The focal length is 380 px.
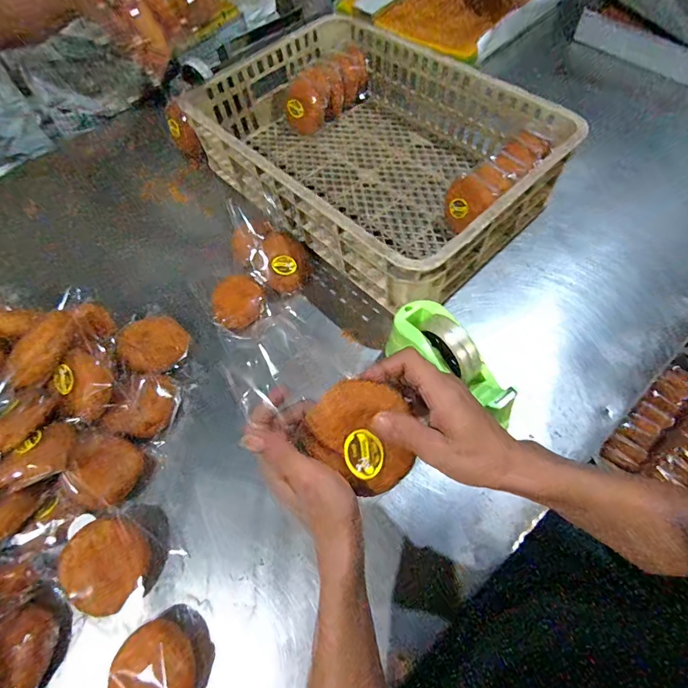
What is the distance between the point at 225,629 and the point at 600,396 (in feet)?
1.873

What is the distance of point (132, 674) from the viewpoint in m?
0.401

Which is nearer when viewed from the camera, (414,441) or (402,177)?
(414,441)

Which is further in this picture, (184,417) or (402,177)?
(402,177)

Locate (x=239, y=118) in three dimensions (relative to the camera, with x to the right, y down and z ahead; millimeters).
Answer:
(-226, -489, 847)

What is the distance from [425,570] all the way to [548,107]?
0.726 meters

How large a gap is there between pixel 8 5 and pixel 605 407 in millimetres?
1230

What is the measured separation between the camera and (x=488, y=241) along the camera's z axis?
24.18 inches

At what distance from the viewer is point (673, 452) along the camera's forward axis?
0.902m

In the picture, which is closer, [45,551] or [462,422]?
[462,422]

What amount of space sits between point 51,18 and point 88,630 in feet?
3.507

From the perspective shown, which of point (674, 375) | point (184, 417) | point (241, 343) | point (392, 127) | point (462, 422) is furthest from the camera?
point (674, 375)

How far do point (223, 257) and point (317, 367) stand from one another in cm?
28.0

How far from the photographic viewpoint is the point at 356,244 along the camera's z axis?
0.559m

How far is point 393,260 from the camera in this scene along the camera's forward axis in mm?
507

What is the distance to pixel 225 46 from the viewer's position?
1834mm

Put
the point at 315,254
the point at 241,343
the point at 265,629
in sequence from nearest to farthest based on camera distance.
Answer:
the point at 265,629 < the point at 241,343 < the point at 315,254

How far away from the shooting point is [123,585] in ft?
1.489

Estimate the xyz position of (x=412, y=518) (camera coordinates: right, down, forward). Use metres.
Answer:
(0.088, 0.223, 0.485)

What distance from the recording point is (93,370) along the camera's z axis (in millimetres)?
535

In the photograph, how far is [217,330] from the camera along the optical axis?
0.621 m

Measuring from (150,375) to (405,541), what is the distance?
0.423 meters

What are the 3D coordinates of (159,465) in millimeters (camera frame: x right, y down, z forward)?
(-256, 168, 536)
